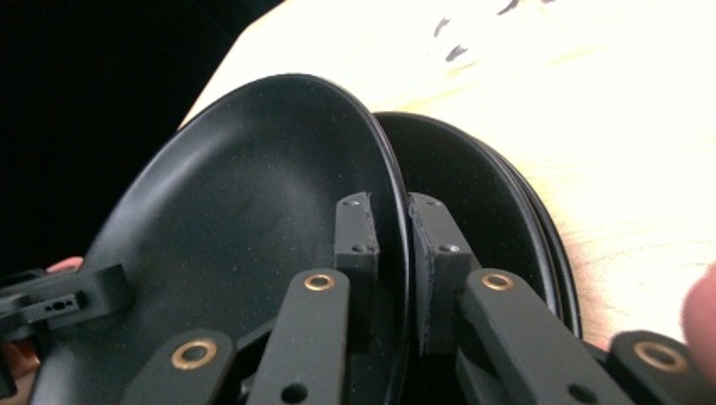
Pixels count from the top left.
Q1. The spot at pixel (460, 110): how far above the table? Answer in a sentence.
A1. Its height is 0.0 centimetres.

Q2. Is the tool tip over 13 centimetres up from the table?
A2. No.

